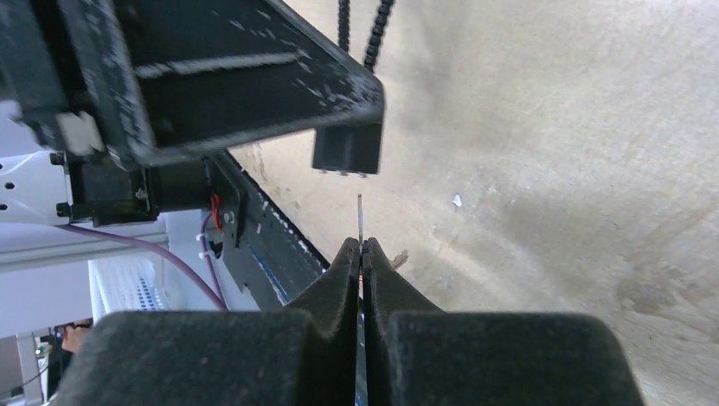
1. Let me know the depth of the spot at pixel (71, 185). Answer in centimetres. Leave out the unit.
34.5
2. Going by depth from the camera, is the spot at pixel (374, 291) the nearer one relative to the spot at pixel (173, 269)? Yes or no?
yes
3. How far does the camera sit from the spot at pixel (401, 125) (centimetres)? Leave out the unit.
20.3
4. 90 cm — is the spot at pixel (120, 214) closer than that to the camera? Yes or no?
yes
5. Depth to the spot at pixel (619, 79), please. Answer in centimetres. Leave out the unit.
12.0
6. Give me the depth of the spot at pixel (588, 123). Answer in centimetres. Leave out the unit.
12.9
